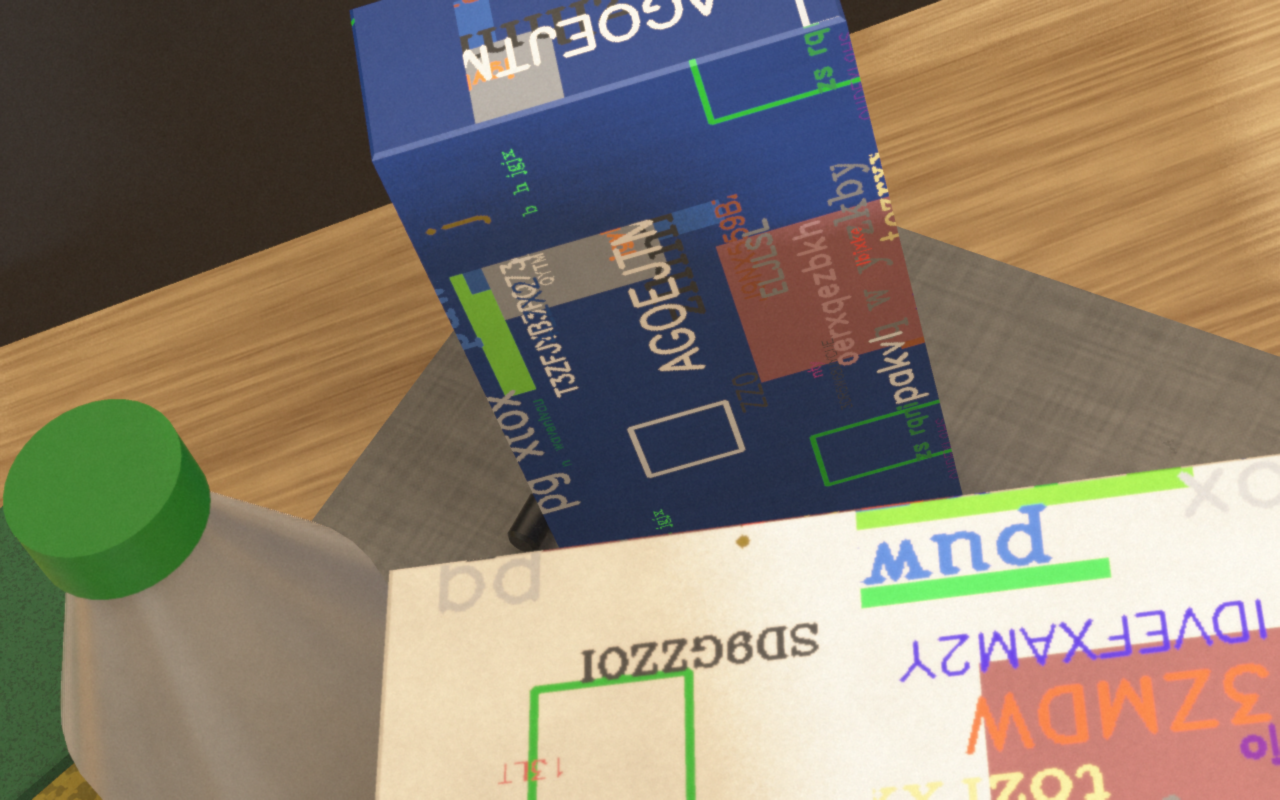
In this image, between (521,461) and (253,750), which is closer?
(253,750)

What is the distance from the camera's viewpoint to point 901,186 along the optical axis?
674 mm

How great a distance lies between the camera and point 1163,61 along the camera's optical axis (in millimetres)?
678

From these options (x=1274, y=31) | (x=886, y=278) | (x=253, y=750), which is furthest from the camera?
(x=1274, y=31)

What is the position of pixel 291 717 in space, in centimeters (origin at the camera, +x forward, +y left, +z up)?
(44.1, 5.8, -5.3)

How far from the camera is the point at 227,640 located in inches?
16.98

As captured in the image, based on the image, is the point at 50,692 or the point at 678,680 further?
the point at 50,692

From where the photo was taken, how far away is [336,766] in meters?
0.45

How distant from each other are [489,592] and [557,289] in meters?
0.17

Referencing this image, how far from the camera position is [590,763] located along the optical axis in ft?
1.05

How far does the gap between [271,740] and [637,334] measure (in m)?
0.12

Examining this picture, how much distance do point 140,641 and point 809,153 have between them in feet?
0.50

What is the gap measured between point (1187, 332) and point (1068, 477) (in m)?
0.05

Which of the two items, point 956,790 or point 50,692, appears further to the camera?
point 50,692

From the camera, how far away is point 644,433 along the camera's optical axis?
1.789ft

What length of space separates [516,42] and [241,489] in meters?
0.22

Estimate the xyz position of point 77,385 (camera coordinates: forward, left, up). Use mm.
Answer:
(701, 150, 4)

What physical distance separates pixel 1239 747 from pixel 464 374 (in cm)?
38.8

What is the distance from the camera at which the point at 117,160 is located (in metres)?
0.86

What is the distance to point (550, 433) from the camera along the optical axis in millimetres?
540

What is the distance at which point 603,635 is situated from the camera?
0.33 metres

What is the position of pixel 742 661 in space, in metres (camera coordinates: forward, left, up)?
(0.324, -0.013, -0.032)

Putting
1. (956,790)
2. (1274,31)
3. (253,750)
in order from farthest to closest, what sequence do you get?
(1274,31)
(253,750)
(956,790)
